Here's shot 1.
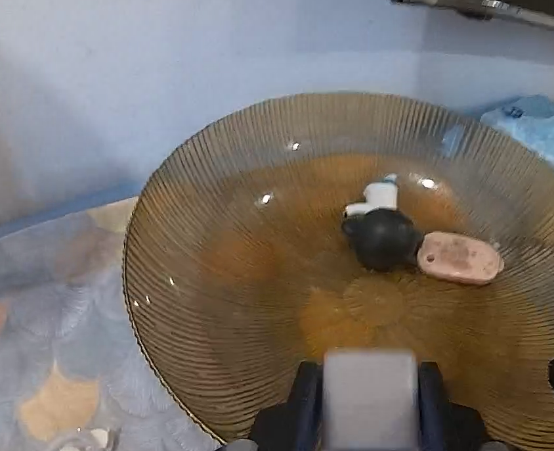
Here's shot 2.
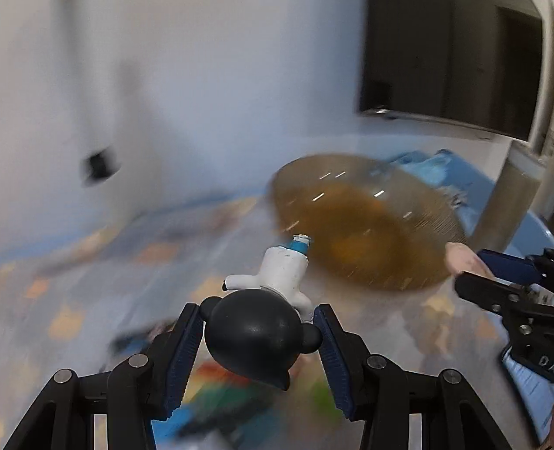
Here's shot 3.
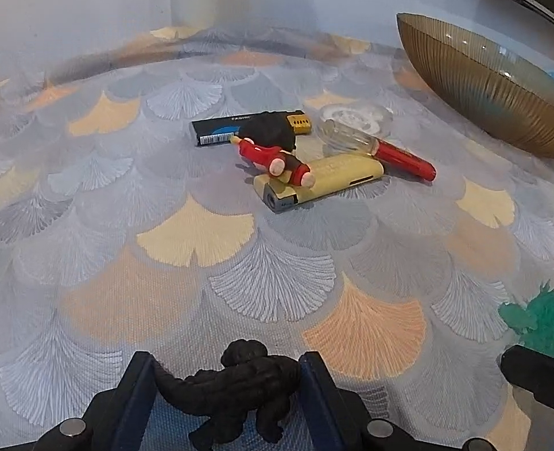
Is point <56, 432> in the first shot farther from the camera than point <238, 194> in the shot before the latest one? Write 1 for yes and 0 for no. 0
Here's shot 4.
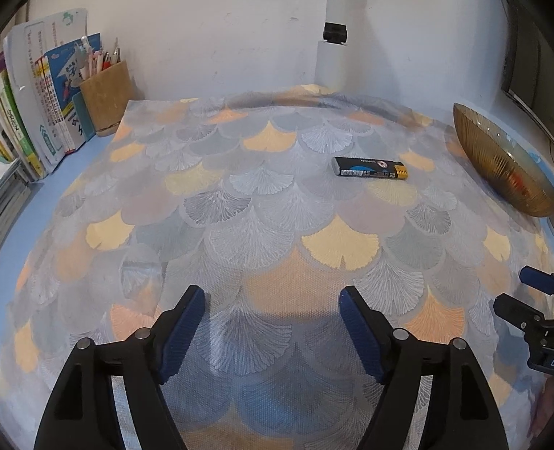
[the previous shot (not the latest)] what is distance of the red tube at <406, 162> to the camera 20.8 centimeters
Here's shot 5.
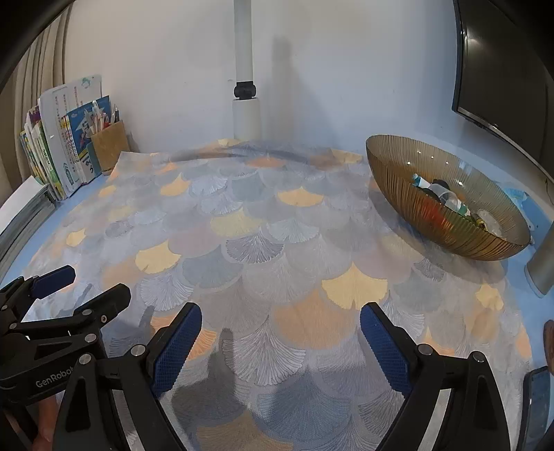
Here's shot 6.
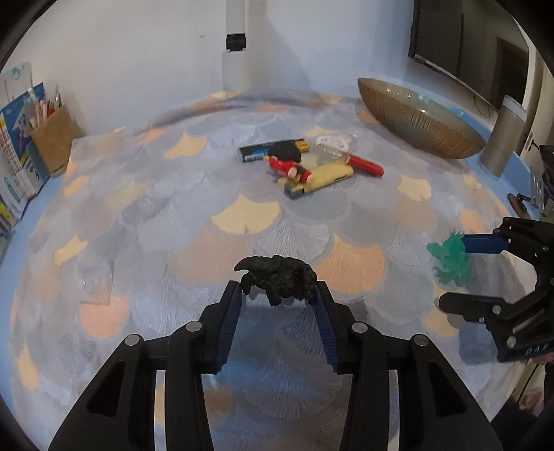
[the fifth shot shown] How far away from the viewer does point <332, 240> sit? 20.8 centimeters
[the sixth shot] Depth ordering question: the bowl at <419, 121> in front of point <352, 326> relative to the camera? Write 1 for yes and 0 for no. 0
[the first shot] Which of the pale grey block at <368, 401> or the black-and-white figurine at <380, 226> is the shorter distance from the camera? The pale grey block
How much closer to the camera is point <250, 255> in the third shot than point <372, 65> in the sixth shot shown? 18.1 centimeters
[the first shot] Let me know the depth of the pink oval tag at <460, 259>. 24.1 centimeters
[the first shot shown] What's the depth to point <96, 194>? 32.6 centimeters
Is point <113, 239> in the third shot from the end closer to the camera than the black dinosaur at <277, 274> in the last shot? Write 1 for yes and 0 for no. 0
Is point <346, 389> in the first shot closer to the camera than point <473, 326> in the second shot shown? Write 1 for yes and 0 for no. 1
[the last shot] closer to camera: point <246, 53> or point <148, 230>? Point <148, 230>
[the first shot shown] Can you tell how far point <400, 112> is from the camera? 28.3 centimeters
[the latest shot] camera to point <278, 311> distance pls 12.2 centimeters
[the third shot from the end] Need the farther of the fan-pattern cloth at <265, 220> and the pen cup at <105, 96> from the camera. The pen cup
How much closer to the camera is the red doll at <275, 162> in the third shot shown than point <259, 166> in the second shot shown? 25.9 centimeters
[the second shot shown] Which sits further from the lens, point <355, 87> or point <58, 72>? Point <355, 87>
